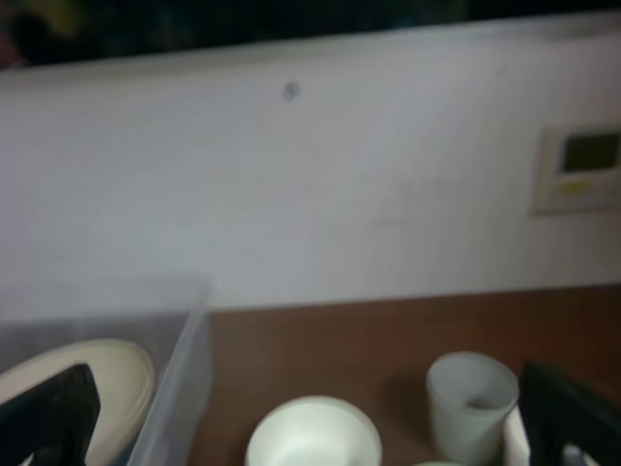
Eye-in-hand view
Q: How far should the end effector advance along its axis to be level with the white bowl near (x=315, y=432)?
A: About 0.232 meters, forward only.
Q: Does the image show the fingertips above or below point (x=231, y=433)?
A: In the image, the fingertips are above point (x=231, y=433).
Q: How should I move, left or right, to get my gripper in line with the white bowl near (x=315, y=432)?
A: Going by the photo, right.
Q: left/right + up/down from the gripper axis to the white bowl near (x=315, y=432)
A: You'd move 0.016 meters right and 0.294 meters down.
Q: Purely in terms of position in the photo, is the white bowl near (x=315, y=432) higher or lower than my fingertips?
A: In the photo, the white bowl near (x=315, y=432) appears lower than the fingertips.
